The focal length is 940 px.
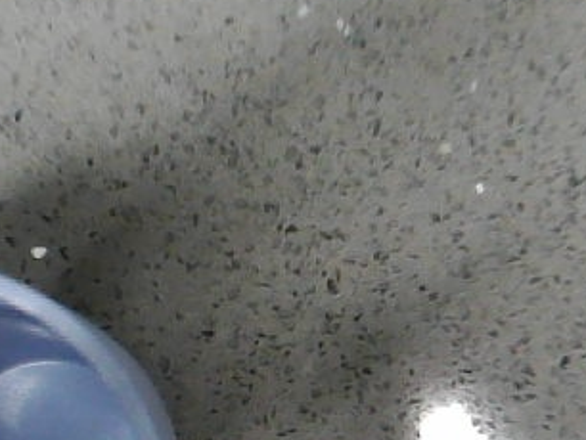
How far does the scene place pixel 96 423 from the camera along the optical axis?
0.226 m

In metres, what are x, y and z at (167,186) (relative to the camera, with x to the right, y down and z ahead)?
(-0.031, -0.008, 0.236)

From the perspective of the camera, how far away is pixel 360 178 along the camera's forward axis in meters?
0.238

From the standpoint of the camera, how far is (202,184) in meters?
0.236

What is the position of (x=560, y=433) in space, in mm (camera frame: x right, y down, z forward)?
(66, 53, 229)

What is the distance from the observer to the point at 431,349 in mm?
231

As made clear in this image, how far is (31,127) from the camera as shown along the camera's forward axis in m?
0.237

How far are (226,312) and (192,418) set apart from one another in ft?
0.088

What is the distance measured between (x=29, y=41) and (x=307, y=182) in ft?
0.257

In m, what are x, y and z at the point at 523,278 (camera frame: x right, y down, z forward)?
(0.058, 0.015, 0.235)

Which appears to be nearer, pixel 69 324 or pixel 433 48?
pixel 69 324

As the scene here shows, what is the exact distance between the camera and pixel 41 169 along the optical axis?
23.6 cm

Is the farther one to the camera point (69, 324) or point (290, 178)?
point (290, 178)

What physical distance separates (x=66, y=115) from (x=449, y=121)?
97 millimetres

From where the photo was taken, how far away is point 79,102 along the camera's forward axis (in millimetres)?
239

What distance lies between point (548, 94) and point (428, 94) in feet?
0.102

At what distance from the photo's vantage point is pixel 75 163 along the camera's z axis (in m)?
0.236

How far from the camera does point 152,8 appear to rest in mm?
243

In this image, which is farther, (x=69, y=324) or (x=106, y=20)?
(x=106, y=20)

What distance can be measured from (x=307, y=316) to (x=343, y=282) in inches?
0.49

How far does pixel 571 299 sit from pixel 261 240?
79mm
